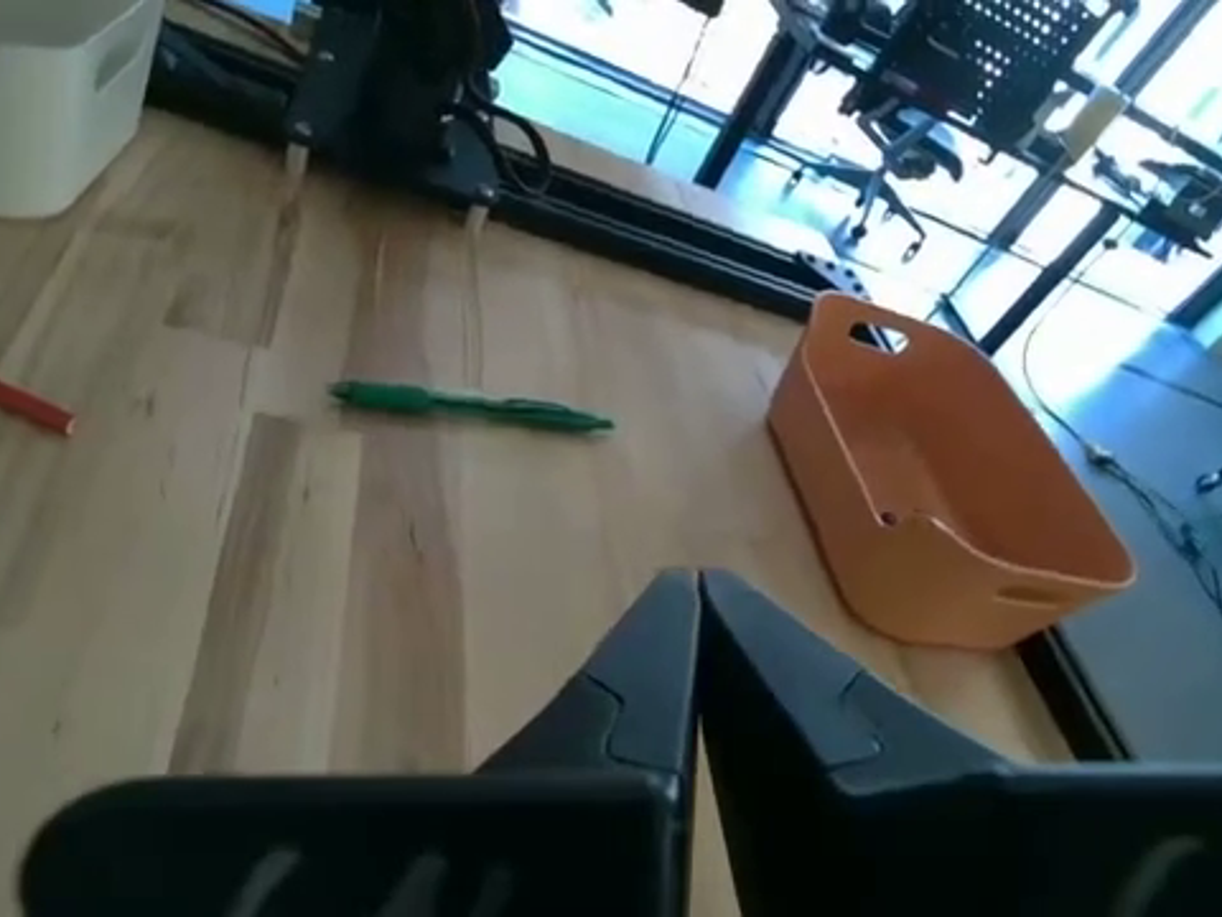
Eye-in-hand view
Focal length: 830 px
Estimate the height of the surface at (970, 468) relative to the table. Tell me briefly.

Its height is 28 millimeters.

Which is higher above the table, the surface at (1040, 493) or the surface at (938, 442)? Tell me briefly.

It's the surface at (1040, 493).

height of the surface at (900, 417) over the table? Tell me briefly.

Its height is 16 millimeters.

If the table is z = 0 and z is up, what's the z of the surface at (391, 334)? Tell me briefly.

It's 0 millimeters up.

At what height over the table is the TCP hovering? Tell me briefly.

The drop is 182 millimeters.

